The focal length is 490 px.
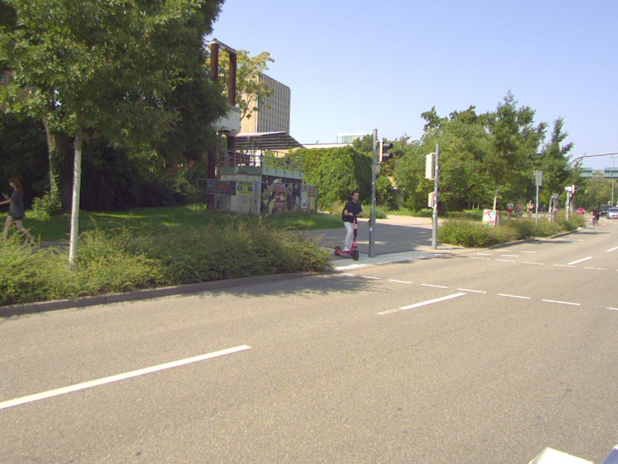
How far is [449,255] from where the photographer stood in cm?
1555

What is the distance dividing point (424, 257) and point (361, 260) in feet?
8.26

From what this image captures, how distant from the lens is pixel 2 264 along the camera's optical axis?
21.2 ft

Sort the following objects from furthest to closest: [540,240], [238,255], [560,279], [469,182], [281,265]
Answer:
[469,182] → [540,240] → [560,279] → [281,265] → [238,255]

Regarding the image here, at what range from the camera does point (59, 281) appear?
6.72 metres

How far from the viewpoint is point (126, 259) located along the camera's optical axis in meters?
7.95

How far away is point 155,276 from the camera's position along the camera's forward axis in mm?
8194

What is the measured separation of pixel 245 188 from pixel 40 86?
15758mm

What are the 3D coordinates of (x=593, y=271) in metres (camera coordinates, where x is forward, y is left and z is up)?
(12.38, -6.40, -0.83)

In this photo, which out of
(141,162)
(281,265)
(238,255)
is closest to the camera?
(238,255)

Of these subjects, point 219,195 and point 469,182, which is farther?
point 469,182

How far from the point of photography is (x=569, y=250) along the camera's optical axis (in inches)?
705

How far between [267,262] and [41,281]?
4467 millimetres

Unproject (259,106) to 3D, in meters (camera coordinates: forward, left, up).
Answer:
(51.39, 5.23, 12.82)

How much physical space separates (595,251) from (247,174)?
47.8 ft

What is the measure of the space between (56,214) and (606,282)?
1703 centimetres

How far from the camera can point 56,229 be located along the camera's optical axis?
1392 cm

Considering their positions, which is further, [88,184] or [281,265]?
[88,184]

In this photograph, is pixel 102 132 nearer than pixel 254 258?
Yes

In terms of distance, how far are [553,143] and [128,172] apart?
25.3m

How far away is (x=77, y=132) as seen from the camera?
7.47 meters

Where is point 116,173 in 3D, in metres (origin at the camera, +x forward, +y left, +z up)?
(24.18, 9.99, 2.88)

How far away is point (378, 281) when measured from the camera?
391 inches
